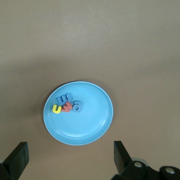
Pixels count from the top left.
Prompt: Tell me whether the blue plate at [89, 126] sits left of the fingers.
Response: no

